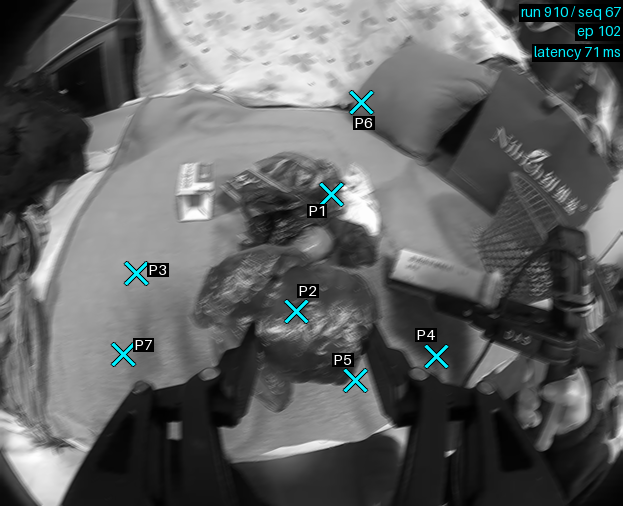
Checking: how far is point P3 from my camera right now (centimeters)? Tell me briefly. The camera is 23.9 cm from point P3.
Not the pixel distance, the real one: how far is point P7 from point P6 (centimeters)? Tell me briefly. It comes to 80.7 cm.
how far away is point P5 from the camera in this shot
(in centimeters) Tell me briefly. 20.5 cm from the camera.
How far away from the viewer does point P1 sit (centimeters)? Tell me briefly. 27.6 cm.
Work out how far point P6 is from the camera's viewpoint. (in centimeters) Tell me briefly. Depth: 59.7 cm.
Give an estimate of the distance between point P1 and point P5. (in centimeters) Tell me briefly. About 20.6 cm, straight-line.
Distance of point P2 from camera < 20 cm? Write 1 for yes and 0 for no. 1
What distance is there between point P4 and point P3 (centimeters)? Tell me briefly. About 36.7 cm apart.
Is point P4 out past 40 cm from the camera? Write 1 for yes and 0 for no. 0
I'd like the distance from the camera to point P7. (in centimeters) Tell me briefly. It's about 18.4 cm away.
